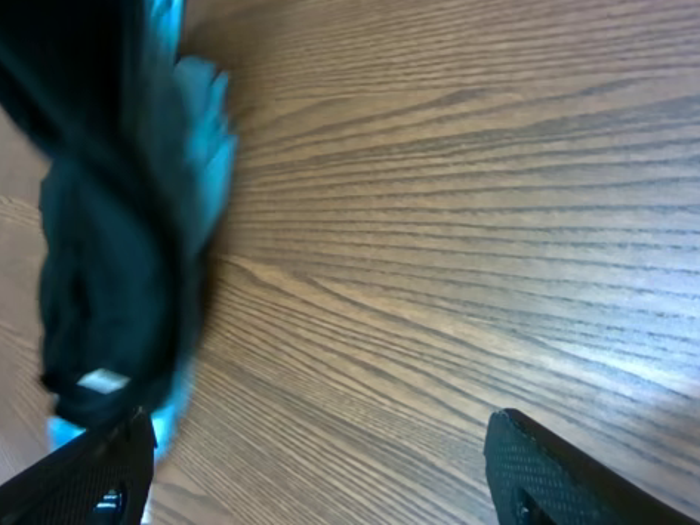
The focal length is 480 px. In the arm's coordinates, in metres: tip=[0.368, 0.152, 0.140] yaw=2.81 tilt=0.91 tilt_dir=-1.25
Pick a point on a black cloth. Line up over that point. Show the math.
Black cloth: at (142, 286)
Going straight down, the gripper lands at: (529, 404)
Error right in the picture ≈ -0.234 m
Error up in the picture ≈ 0.072 m
Picture right, in the arm's axes = (cos(yaw), sin(yaw)) = (cos(2.81), sin(2.81)) = (-0.946, 0.326)
Picture up, in the arm's axes = (-sin(yaw), cos(yaw)) = (-0.326, -0.946)
Move = error right * picture right + error up * picture up = -0.234 * (-0.946, 0.326) + 0.072 * (-0.326, -0.946) = (0.198, -0.144) m
Goal = tip + move = (0.368, 0.152) + (0.198, -0.144) = (0.566, 0.008) m
Distance to move = sqrt(0.198^2 + (-0.144)^2) = 0.245 m
Lined up before the move (within 0.02 m)? 0.245 >= 0.02, so no
